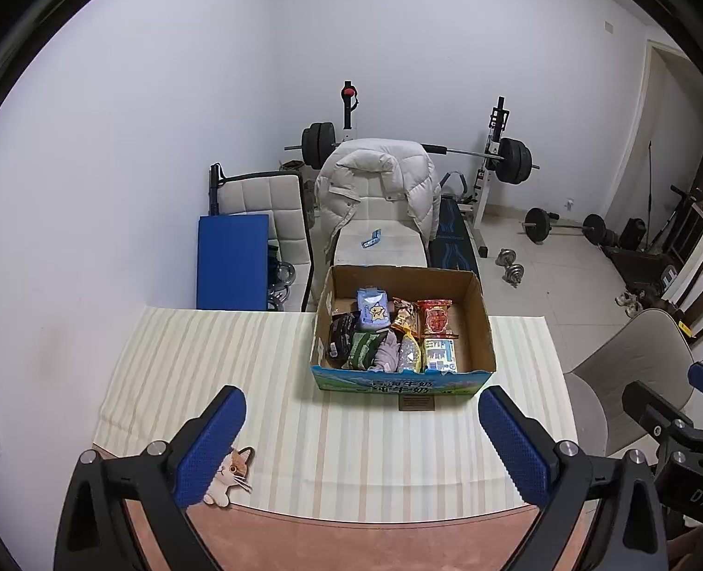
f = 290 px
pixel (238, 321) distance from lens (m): 0.68
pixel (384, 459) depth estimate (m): 0.44
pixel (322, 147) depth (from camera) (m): 1.56
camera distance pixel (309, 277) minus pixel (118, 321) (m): 0.61
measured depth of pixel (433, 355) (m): 0.53
